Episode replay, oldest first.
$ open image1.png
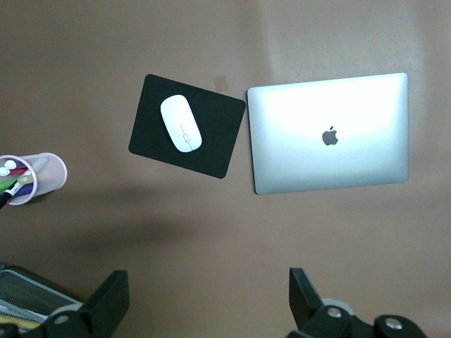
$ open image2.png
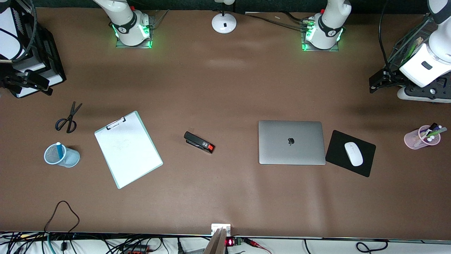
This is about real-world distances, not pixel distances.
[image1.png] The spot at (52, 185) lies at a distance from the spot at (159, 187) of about twenty-one centimetres.
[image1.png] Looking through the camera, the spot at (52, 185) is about fifty-five centimetres away.
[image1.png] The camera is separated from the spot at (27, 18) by fifty-three centimetres.
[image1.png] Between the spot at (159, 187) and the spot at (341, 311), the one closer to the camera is the spot at (341, 311).
